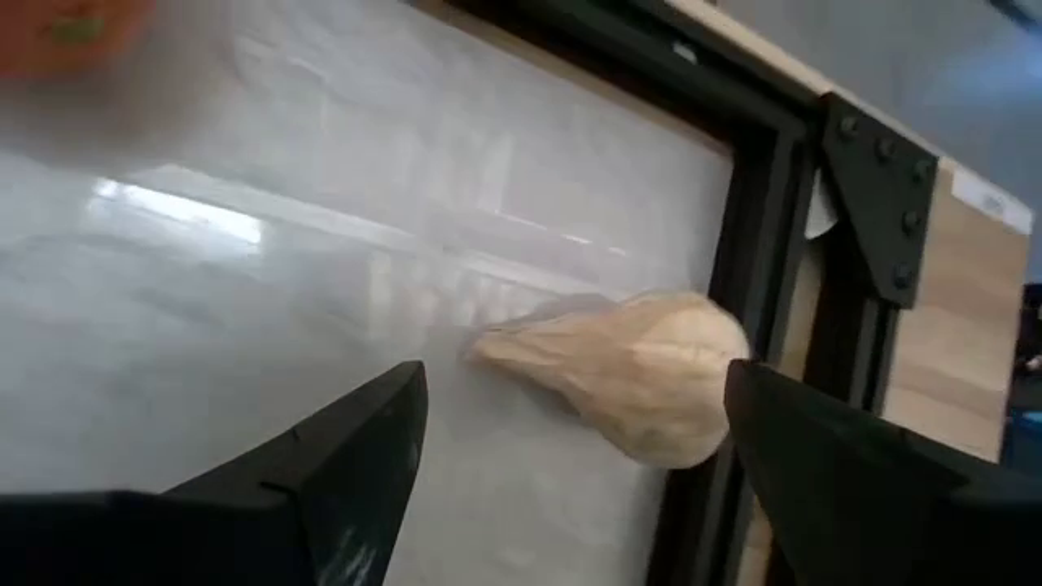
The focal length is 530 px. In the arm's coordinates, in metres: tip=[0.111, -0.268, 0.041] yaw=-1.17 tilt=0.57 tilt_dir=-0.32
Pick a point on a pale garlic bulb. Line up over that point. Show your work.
Pale garlic bulb: at (643, 378)
Where the gripper would land: (554, 384)
Gap right in the picture ≈ 0.015 m
Gap up in the picture ≈ 0.002 m
Picture right, in the arm's axes = (cos(yaw), sin(yaw)) = (cos(-1.17), sin(-1.17)) = (0.390, -0.921)
Picture up, in the arm's axes = (-sin(yaw), cos(yaw)) = (0.921, 0.390)
Move = gap right × picture right + gap up × picture up = 0.015 × (0.390, -0.921) + 0.002 × (0.921, 0.390) = (0.008, -0.013) m
New position = tip + move = (0.111, -0.268) + (0.008, -0.013) = (0.119, -0.281) m
Distance to move = √(0.008² + (-0.013)²) = 0.015 m
Lined up before the move (within 0.02 m)? 0.015 < 0.02, so yes
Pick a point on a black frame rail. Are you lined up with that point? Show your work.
Black frame rail: at (766, 244)
Where the gripper would land: (554, 384)
Gap right in the picture ≈ 0.077 m
Gap up in the picture ≈ 0.039 m
Picture right, in the arm's axes = (cos(yaw), sin(yaw)) = (cos(-1.17), sin(-1.17)) = (0.390, -0.921)
Picture up, in the arm's axes = (-sin(yaw), cos(yaw)) = (0.921, 0.390)
Move = gap right × picture right + gap up × picture up = 0.077 × (0.390, -0.921) + 0.039 × (0.921, 0.390) = (0.066, -0.056) m
New position = tip + move = (0.111, -0.268) + (0.066, -0.056) = (0.177, -0.324) m
Distance to move = √(0.066² + (-0.056)²) = 0.087 m
Lined up (within 0.02 m)? 0.087 ≥ 0.02, so no
